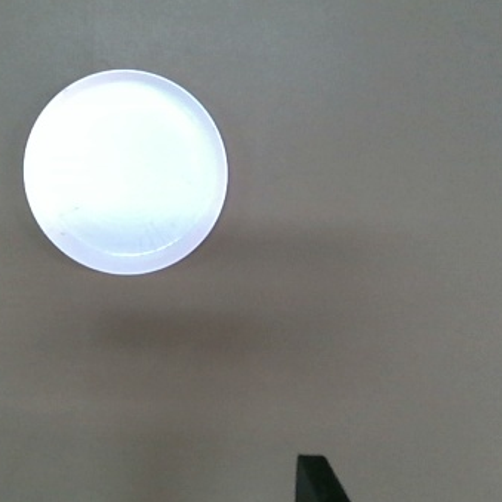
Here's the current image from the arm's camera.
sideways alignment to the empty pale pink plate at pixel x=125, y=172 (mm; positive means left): 28
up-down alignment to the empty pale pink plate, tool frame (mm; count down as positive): -97
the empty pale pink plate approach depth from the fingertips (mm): 381
